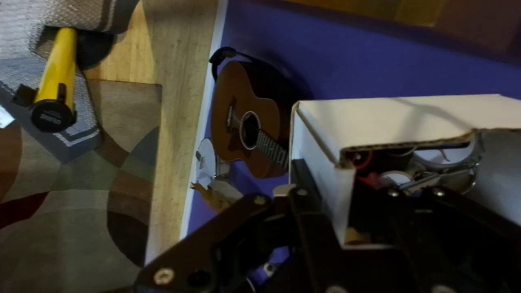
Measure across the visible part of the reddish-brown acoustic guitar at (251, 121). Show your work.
Physical size ~ 33.0 cm
Opposite edges: (245, 163), (260, 64)
Size in pixels = sqrt((260 - 245)**2 + (163 - 64)**2) = 100 px
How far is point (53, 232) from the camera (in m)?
1.654
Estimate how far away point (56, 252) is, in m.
1.718
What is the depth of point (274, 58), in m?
1.132
